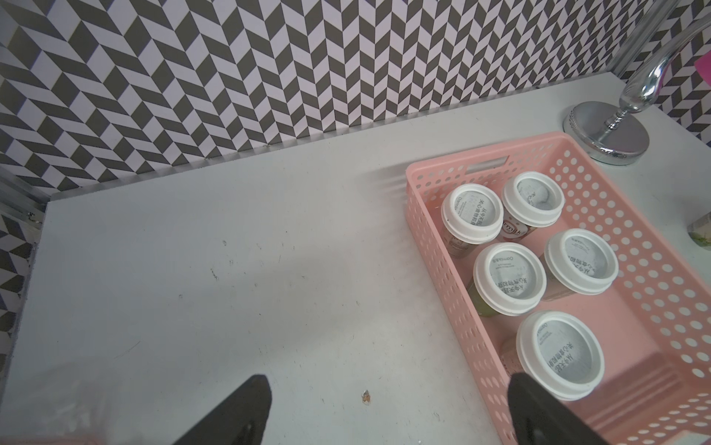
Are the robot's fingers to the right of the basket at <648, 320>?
nope
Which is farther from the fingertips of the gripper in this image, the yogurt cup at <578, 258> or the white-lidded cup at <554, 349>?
yogurt cup
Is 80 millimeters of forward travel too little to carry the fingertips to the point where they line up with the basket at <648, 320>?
yep
